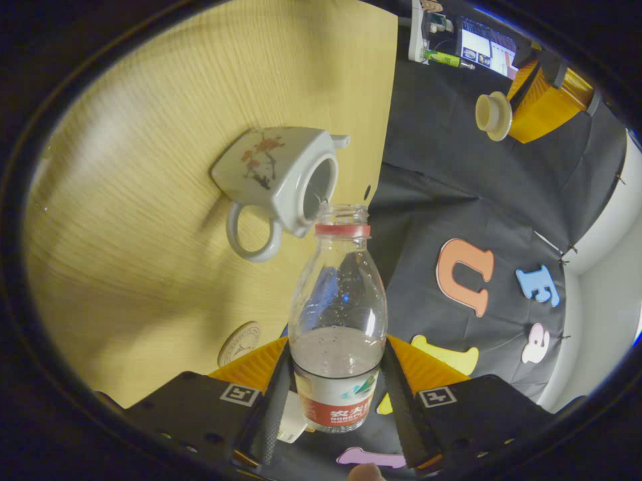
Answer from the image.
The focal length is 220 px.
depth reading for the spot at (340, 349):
0.097 metres.
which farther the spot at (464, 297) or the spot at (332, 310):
The spot at (464, 297).
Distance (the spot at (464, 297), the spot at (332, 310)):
0.723 metres.
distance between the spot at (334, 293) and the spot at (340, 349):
0.033 metres.
